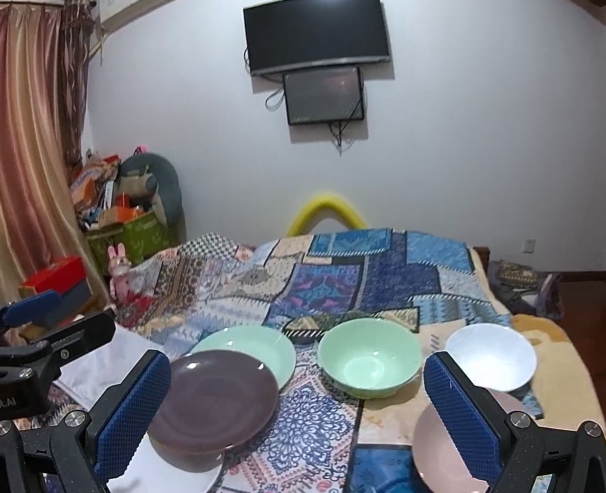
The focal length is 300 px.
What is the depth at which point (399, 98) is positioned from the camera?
1.383m

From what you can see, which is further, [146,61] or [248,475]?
[146,61]

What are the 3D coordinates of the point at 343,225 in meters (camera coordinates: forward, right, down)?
(1.687, 0.228, -0.118)

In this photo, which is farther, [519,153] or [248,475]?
[519,153]

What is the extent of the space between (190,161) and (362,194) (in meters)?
1.047

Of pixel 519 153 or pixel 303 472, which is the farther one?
pixel 519 153

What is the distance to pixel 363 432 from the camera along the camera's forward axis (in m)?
0.299

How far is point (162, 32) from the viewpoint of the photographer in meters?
1.443

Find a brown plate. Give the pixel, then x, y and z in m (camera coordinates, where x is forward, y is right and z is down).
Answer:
(214,406), at (0.358, -0.120, 0.215)

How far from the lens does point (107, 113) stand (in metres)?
1.710

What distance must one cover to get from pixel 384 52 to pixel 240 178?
42.10 inches

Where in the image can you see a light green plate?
[245, 348]

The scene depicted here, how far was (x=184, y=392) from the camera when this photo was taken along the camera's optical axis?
38.0 centimetres

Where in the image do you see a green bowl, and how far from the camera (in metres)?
(368,357), 0.437 metres

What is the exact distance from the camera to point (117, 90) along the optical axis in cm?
163.8

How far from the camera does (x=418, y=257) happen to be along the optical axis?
78.9 cm

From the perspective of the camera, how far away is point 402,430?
0.294m

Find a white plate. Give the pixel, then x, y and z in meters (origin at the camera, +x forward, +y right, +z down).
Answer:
(162,483), at (0.247, -0.166, 0.276)

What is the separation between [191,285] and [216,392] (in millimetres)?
729

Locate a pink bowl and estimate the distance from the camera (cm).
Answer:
(448, 456), 25.1 cm

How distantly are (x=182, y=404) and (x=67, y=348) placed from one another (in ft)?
1.019

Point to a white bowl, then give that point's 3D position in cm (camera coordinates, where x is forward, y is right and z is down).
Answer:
[491,362], at (37.7, 29.3, 17.2)

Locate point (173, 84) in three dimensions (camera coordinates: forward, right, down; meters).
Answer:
(1.570, -0.793, -1.025)
